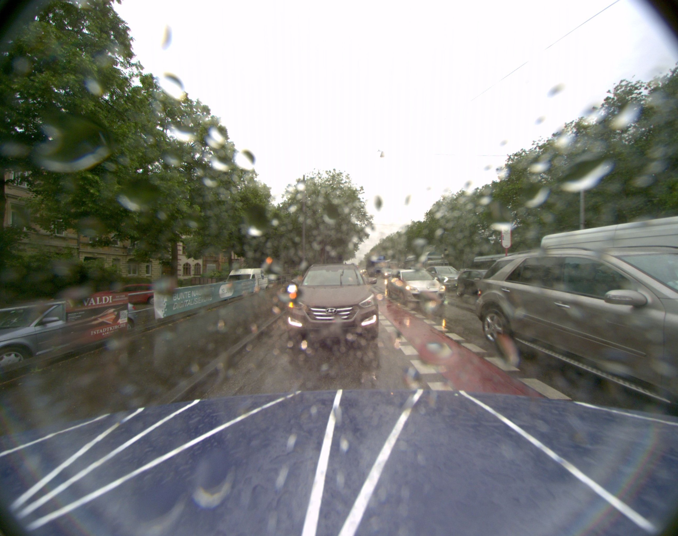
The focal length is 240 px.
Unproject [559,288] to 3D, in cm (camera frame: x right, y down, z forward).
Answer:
(295, 24, 320)

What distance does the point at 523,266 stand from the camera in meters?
4.03

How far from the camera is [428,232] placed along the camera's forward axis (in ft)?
205

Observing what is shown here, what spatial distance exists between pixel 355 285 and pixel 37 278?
21.3 meters

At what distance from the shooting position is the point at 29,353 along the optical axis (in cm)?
496

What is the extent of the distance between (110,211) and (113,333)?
18.3 ft

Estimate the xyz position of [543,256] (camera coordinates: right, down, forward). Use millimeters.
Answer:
(6035, -410, 7089)

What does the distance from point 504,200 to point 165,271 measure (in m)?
53.3

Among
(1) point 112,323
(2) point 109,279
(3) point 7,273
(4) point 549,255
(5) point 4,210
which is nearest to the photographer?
(1) point 112,323

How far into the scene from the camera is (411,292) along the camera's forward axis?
9.47 m

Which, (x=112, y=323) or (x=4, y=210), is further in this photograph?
(x=4, y=210)

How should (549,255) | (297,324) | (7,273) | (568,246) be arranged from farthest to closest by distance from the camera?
(7,273), (549,255), (568,246), (297,324)

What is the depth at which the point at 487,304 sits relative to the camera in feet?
15.1

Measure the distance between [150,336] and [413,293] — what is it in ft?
27.0

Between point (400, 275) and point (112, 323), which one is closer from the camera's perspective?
point (112, 323)

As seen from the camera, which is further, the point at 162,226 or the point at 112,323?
the point at 162,226

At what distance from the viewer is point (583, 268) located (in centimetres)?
309

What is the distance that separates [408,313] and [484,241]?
54.2m

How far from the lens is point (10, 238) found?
340 inches

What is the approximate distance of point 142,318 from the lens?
5774 millimetres

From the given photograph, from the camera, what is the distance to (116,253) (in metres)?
28.3

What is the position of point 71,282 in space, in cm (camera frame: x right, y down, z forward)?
(-1911, 85, 1689)

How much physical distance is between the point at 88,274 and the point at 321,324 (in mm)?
23741
